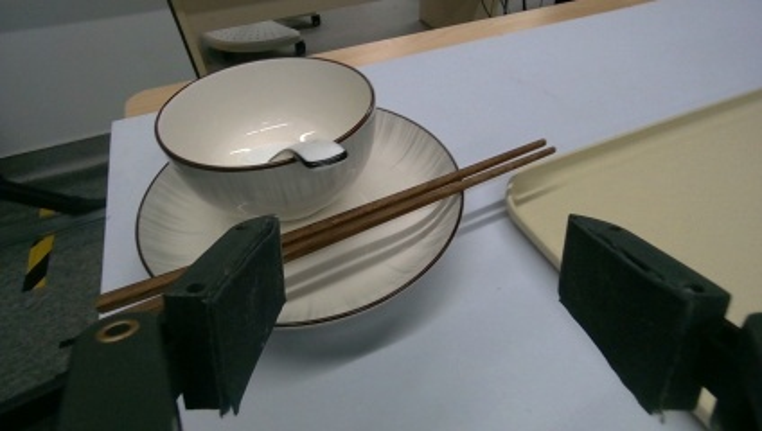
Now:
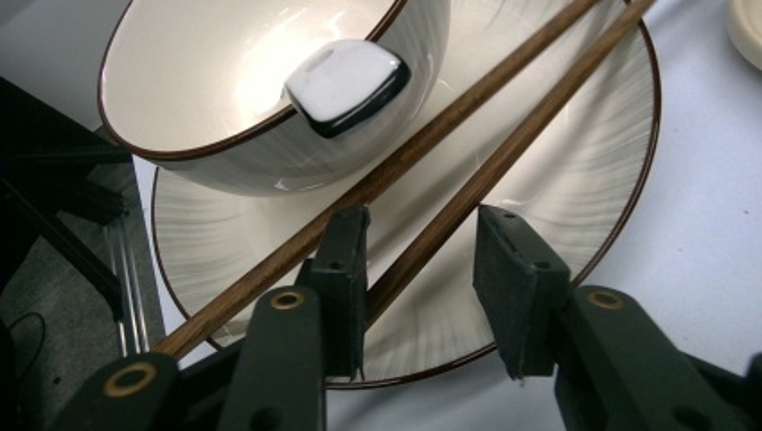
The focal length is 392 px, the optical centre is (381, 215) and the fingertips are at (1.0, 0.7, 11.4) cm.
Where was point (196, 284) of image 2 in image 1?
[160, 263]
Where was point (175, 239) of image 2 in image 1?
[150, 232]
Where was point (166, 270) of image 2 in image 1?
[141, 247]
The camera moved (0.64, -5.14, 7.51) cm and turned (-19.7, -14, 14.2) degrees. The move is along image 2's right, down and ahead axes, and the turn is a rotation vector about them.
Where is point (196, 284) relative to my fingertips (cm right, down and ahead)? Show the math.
Same point in image 1: (160, 263)
Lens distortion: small
Without the rotation = (160, 263) rotated by (19.7, 14, -14.2) degrees = (273, 166)
Shift in y = 166 - 284 = -118 px
Pixels from centre = 166 - 215 = -49 px
Depth = (focal length * move down - pixels from centre * move ahead) / shift = (392 * (-5.14) - (-49) * 7.51) / (-118) = (-2014.88 - (-367.99)) / (-118) = -1646.89 / (-118) = 14.0 cm
Right of the camera = (x - centre x) * depth / focal length = (196 - 381) * 14.0 / 392 = -6.6 cm
Down from the camera = (y - centre y) * depth / focal length = (284 - 215) * 14.0 / 392 = 2.5 cm
From the fingertips = (right, down, depth) - fingertips = (-6.6, 2.5, 14.0) - (1.0, 0.7, 11.4) = (-7.6, 1.8, 2.6) cm
Would closing now pinch that exact spot? no
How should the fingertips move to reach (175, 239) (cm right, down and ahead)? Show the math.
Same point in image 1: (150, 232)
Lens distortion: small
Without the rotation = (150, 232) rotated by (19.7, 14, -14.2) degrees = (255, 141)
Shift in y = 141 - 239 = -98 px
Pixels from centre = 141 - 215 = -74 px
Depth = (focal length * move down - pixels from centre * move ahead) / shift = (392 * (-5.14) - (-74) * 7.51) / (-98) = (-2014.88 - (-555.74)) / (-98) = -1459.14 / (-98) = 14.9 cm
Right of the camera = (x - centre x) * depth / focal length = (175 - 381) * 14.9 / 392 = -7.8 cm
Down from the camera = (y - centre y) * depth / focal length = (239 - 215) * 14.9 / 392 = 0.9 cm
From the fingertips = (right, down, depth) - fingertips = (-7.8, 0.9, 14.9) - (1.0, 0.7, 11.4) = (-8.8, 0.2, 3.5) cm
Would closing now pinch that exact spot? no
